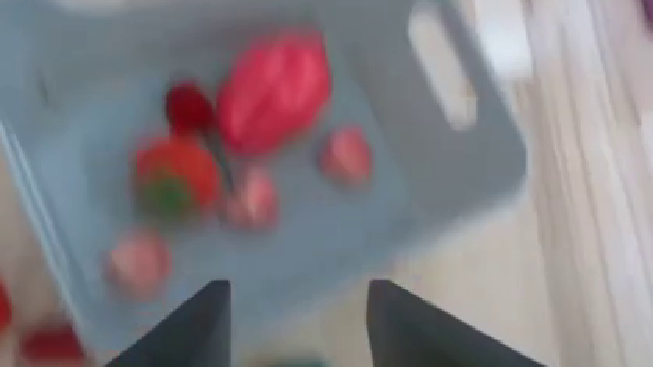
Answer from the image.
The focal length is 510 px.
1. camera to point x=527, y=270 longer than camera to point x=577, y=144?
1) No
2) Yes
1)
2. Compute the depth of point x=328, y=178 in camera coordinates.
1) 7.1 centimeters
2) 3.6 centimeters
3) 27.7 centimeters
4) 14.0 centimeters
3)
3. how far away is point x=252, y=274 from the camera in this shot
1) 12.2 centimeters
2) 24.4 centimeters
2)
4. Work out whether point x=316, y=185 or point x=107, y=97 is the more distant one.
1) point x=107, y=97
2) point x=316, y=185
2)
